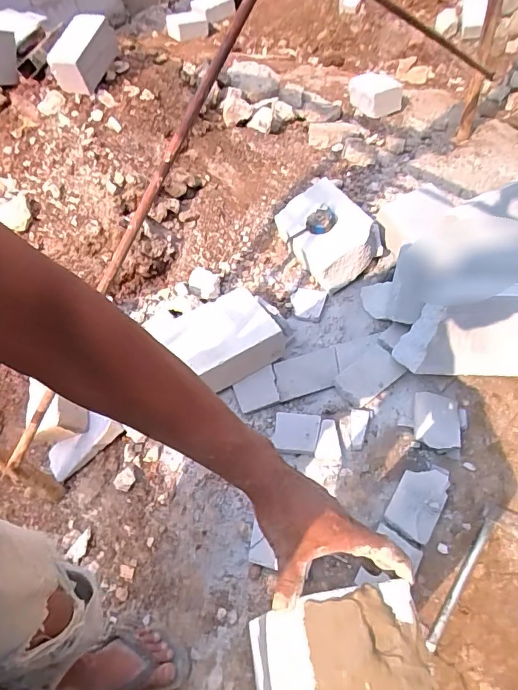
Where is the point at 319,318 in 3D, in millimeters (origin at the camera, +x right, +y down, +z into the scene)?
(175, -76, 1329)

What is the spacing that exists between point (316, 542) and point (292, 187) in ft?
4.562

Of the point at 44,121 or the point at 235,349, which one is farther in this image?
the point at 44,121

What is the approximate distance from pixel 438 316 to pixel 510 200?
0.404 meters

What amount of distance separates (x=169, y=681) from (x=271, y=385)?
26.62 inches

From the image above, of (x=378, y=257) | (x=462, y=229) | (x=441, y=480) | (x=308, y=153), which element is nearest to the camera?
(x=441, y=480)

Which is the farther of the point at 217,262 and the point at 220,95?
the point at 220,95

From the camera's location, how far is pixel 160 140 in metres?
1.488

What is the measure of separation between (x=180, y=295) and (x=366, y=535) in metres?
1.113

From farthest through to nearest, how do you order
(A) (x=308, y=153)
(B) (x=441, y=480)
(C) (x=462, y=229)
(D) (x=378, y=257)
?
1. (A) (x=308, y=153)
2. (D) (x=378, y=257)
3. (C) (x=462, y=229)
4. (B) (x=441, y=480)

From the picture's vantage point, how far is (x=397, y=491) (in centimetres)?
104.8

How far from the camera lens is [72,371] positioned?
1.085 feet

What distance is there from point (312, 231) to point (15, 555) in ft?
3.607

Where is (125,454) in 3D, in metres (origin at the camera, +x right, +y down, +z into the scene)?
(-0.345, 0.284, 1.186)

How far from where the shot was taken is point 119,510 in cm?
110.4

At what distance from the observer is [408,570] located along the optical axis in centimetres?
40.6

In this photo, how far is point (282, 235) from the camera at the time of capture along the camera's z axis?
146.6 centimetres

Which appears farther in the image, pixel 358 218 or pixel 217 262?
pixel 217 262

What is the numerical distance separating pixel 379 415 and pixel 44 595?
861mm

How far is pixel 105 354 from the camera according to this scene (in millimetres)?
339

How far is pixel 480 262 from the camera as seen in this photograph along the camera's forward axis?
125.3 centimetres

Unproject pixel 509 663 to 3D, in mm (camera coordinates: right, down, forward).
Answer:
(485, 619, 890)

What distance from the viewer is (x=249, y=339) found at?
1131 millimetres
